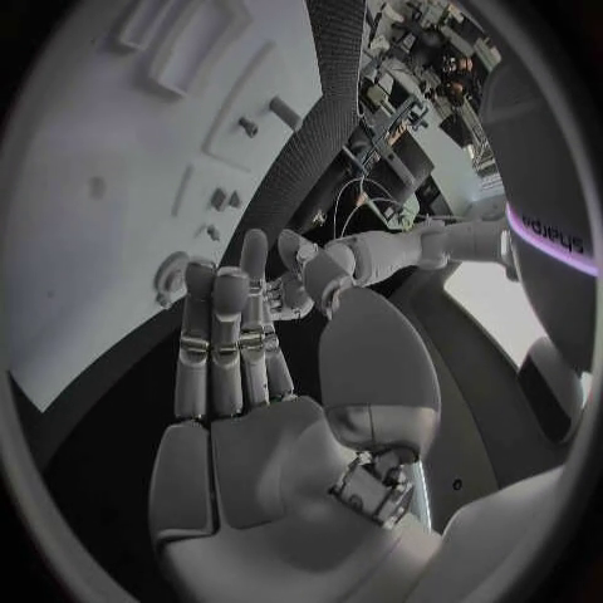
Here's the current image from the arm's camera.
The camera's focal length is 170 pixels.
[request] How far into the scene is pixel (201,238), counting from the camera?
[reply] 23.2 cm
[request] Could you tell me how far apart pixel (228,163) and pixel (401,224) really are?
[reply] 232.2 cm
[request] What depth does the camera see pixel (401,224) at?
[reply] 187.1 cm
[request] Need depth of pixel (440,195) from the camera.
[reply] 235.9 cm
